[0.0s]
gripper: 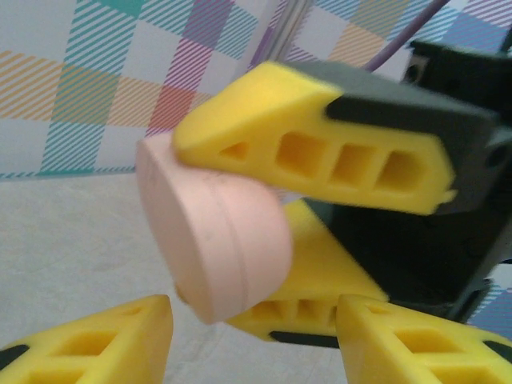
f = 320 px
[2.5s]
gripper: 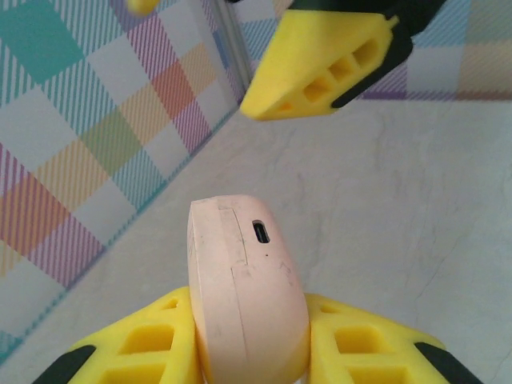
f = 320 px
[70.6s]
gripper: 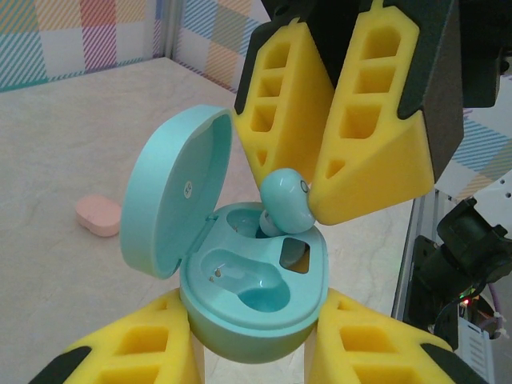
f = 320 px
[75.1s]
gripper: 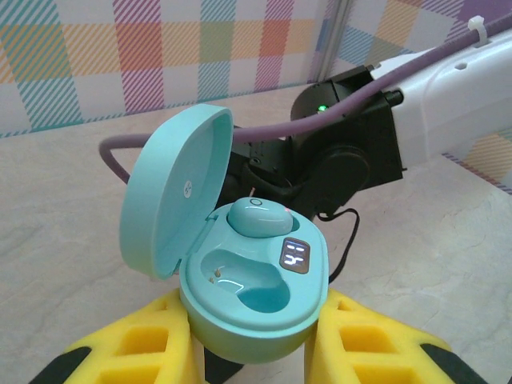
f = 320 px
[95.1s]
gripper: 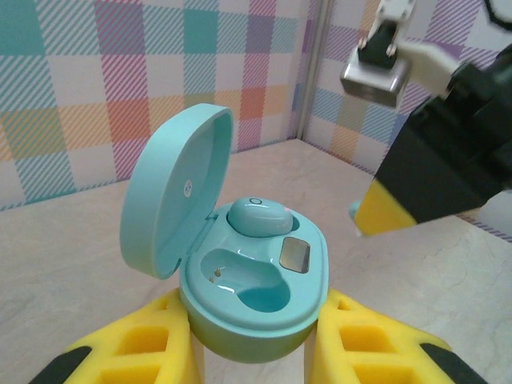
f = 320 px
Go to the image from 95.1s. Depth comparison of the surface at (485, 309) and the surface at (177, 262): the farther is the surface at (485, 309).
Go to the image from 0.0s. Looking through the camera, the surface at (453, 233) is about 9.4 cm away.
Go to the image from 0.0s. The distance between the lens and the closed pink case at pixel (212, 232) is 6.5 cm.
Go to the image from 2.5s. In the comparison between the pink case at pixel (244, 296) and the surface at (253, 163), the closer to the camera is the pink case at pixel (244, 296).
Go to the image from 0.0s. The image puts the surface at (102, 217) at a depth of 45.6 cm.
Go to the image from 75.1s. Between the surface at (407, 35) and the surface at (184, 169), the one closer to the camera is the surface at (184, 169).
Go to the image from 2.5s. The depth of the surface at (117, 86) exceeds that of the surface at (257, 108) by 40.8 cm.
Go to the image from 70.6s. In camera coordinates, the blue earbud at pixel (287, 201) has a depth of 9.0 cm.
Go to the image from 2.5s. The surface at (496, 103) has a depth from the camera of 52.0 cm.
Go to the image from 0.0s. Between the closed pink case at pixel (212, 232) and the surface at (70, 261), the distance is 37.4 cm.
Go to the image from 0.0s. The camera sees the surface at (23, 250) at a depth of 34.9 cm.
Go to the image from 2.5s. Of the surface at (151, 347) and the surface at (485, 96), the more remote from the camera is the surface at (485, 96).
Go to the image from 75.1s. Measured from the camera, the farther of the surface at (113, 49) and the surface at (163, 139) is the surface at (113, 49).
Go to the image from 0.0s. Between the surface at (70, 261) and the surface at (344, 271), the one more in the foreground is the surface at (344, 271).
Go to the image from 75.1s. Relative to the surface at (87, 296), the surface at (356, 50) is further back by 53.4 cm.
